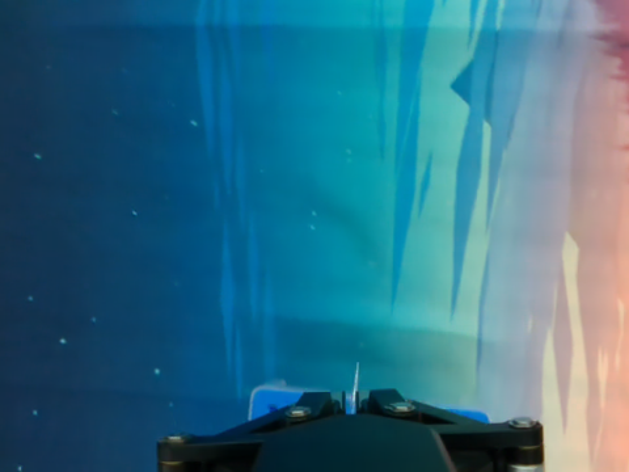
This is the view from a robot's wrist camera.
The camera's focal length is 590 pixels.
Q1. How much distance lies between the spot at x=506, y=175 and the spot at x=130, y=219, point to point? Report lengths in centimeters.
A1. 22.3 cm.

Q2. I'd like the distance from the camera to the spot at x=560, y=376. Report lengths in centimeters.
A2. 32.2 cm.

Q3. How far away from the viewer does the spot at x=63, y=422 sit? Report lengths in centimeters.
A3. 35.6 cm.

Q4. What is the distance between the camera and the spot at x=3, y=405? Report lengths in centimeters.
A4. 36.1 cm.

